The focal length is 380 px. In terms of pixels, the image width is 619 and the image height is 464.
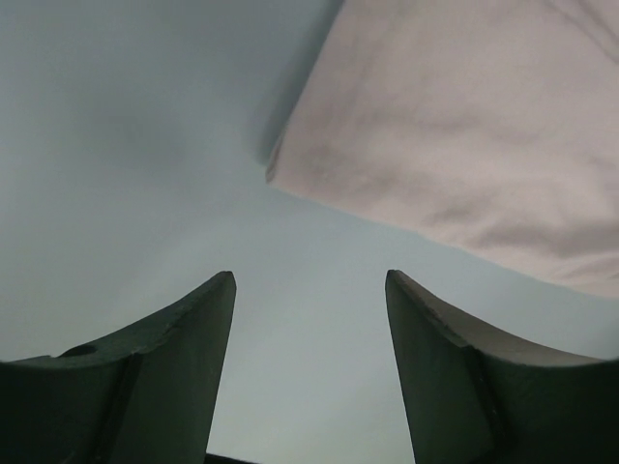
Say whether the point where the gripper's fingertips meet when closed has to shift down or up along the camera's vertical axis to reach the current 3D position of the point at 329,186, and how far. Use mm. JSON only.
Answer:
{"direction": "up", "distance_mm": 39}

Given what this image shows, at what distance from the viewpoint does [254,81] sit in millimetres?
146

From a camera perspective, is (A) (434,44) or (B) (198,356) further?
(A) (434,44)

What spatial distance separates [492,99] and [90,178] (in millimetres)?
179

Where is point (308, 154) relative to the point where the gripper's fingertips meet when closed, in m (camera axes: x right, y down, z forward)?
(0.000, -0.051, 0.018)

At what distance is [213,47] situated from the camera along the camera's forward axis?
0.136 meters

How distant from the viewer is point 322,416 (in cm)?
31.7

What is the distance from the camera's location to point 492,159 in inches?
7.61

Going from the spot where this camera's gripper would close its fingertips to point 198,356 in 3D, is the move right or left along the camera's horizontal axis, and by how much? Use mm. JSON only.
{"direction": "left", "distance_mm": 29}

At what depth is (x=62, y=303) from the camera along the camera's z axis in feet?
0.614

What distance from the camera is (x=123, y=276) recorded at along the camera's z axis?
0.610ft

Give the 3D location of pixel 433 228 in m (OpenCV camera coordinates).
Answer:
(0.069, -0.001, 0.214)

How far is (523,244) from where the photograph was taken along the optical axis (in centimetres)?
24.2

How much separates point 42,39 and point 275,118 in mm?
82

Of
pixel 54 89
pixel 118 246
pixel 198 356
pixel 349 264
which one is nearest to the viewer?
pixel 198 356

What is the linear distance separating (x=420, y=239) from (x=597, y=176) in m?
0.112

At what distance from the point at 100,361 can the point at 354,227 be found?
0.153 m

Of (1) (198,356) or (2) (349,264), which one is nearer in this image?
(1) (198,356)

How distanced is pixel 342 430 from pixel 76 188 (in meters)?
0.303

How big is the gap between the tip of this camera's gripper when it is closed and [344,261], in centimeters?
6.9

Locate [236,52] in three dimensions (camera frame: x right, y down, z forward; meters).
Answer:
(-0.028, -0.065, 0.139)

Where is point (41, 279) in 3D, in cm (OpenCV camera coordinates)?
(-12.8, 2.4, 17.7)

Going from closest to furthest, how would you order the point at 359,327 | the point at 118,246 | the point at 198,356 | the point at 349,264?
the point at 198,356
the point at 118,246
the point at 349,264
the point at 359,327

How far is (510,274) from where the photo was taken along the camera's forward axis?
10.29 inches

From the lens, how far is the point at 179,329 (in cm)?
9.0

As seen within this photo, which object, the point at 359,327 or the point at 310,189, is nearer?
the point at 310,189

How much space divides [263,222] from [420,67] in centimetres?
9.9
